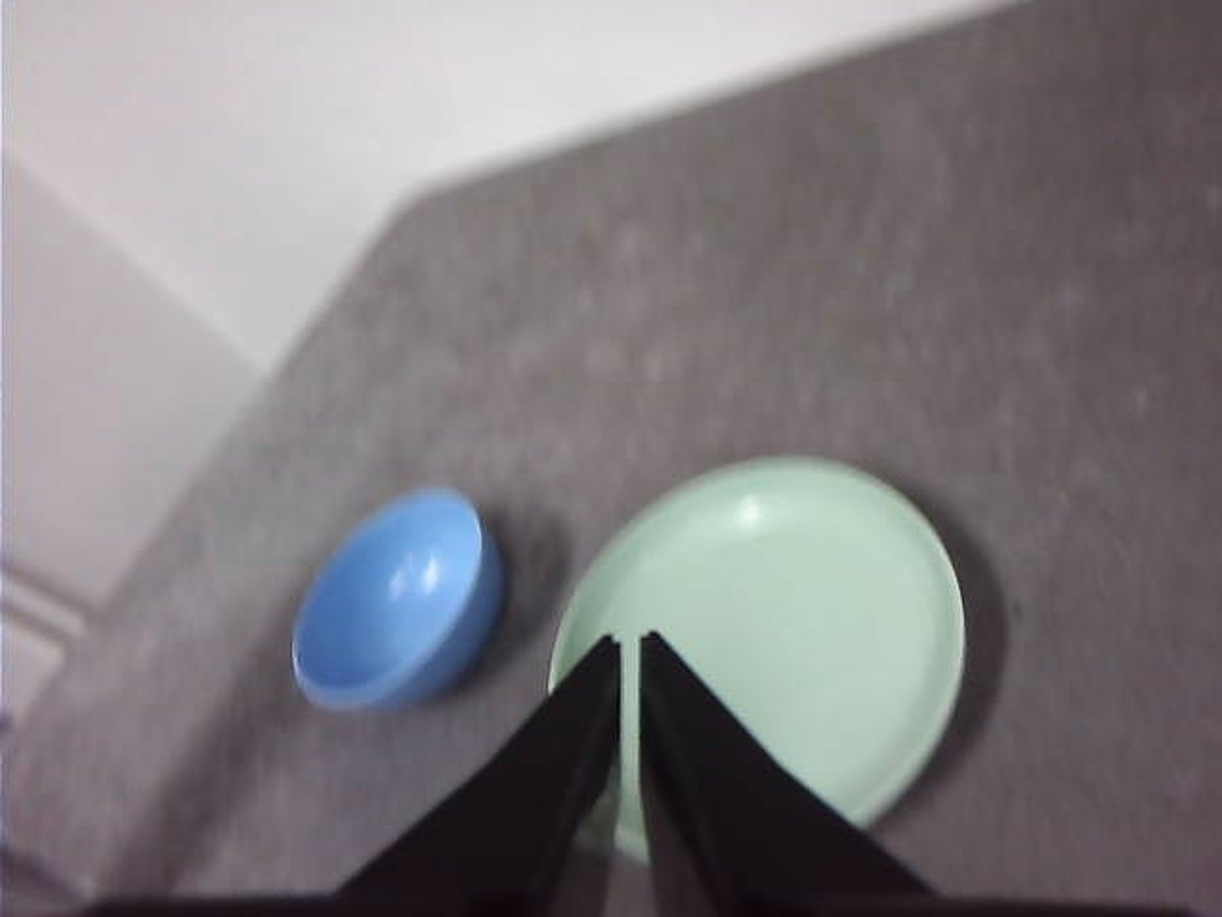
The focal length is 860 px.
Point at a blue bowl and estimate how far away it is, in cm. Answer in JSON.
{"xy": [396, 616], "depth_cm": 54.4}
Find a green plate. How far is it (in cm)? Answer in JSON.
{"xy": [799, 583], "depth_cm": 42.1}
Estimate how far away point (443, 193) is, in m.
0.988
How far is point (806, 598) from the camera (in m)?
0.414
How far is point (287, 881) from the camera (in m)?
0.471
